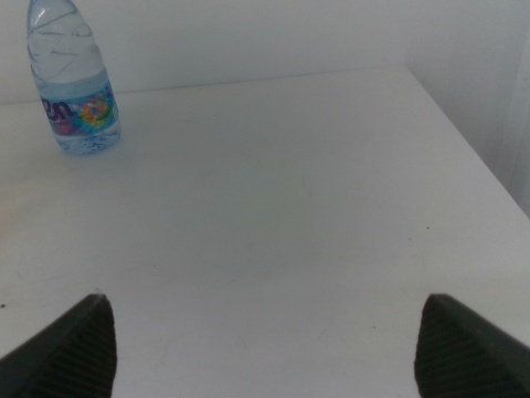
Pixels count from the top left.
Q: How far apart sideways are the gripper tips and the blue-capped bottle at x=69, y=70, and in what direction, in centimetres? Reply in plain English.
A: The left/right displacement of the blue-capped bottle at x=69, y=70 relative to the tool tip is 16.0 centimetres left.
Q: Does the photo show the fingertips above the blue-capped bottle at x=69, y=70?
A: Nope.
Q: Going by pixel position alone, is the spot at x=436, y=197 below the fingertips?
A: Nope.
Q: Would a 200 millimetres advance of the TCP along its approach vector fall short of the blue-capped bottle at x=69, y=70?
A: Yep.
